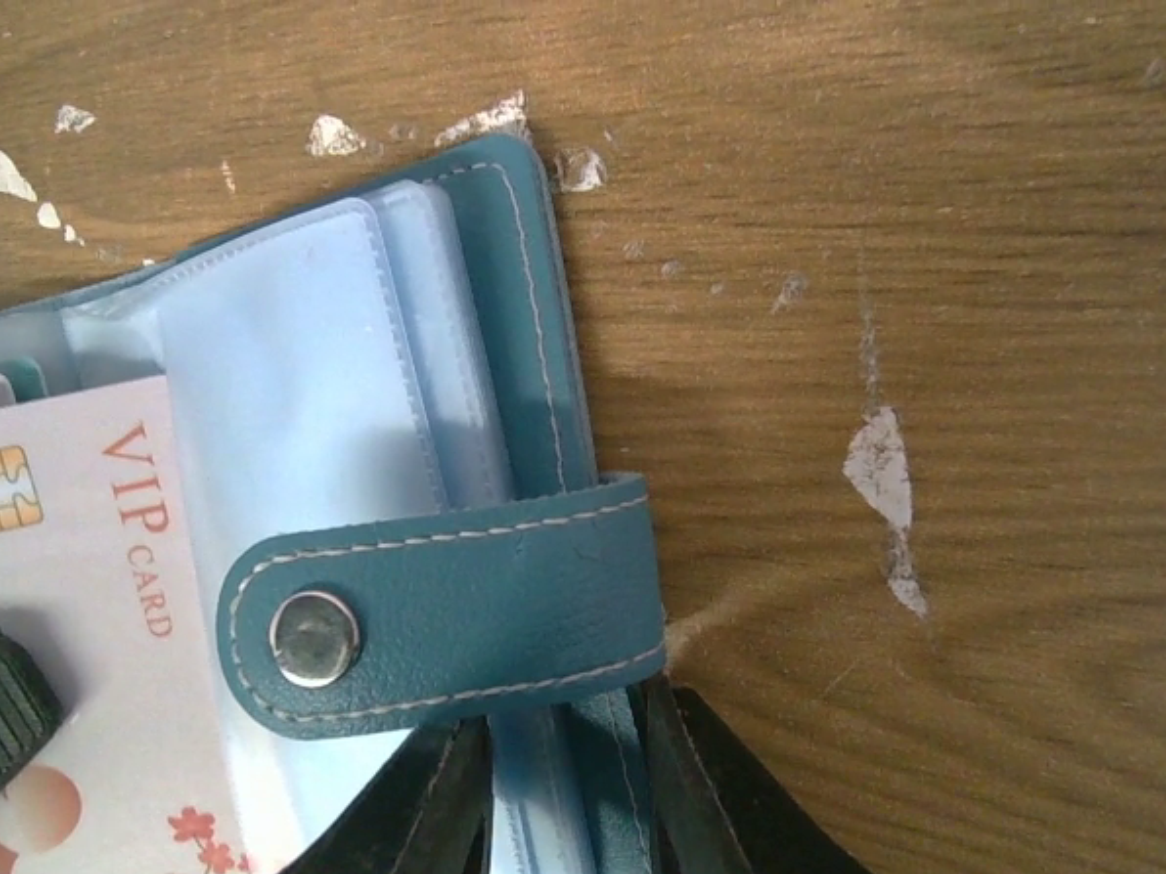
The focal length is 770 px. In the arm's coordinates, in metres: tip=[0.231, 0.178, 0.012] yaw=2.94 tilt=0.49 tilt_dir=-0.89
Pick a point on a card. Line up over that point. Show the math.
Card: at (114, 839)
Where the gripper would land: (570, 735)
Error right in the picture ≈ -0.068 m
Error up in the picture ≈ -0.023 m
Picture right, in the arm's axes = (cos(yaw), sin(yaw)) = (cos(2.94), sin(2.94)) = (-0.980, 0.200)
Picture up, in the arm's axes = (-sin(yaw), cos(yaw)) = (-0.200, -0.980)
Move = error right × picture right + error up × picture up = -0.068 × (-0.980, 0.200) + (-0.023) × (-0.200, -0.980) = (0.071, 0.009) m
New position = tip + move = (0.231, 0.178) + (0.071, 0.009) = (0.302, 0.187) m
Length of the move = √(0.071² + 0.009²) = 0.072 m
Lined up already (within 0.02 m)? 0.072 ≥ 0.02, so no
